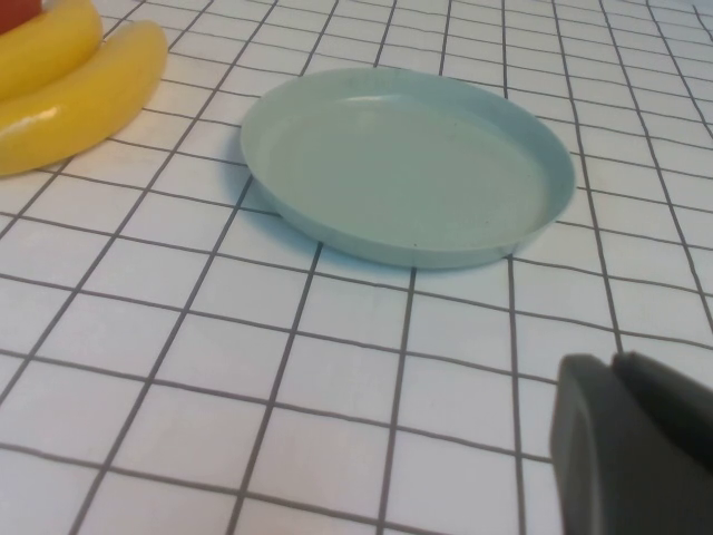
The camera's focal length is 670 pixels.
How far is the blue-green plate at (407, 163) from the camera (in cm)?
37.3
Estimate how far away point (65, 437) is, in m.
0.254
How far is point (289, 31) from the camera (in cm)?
54.4
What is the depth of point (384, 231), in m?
0.363
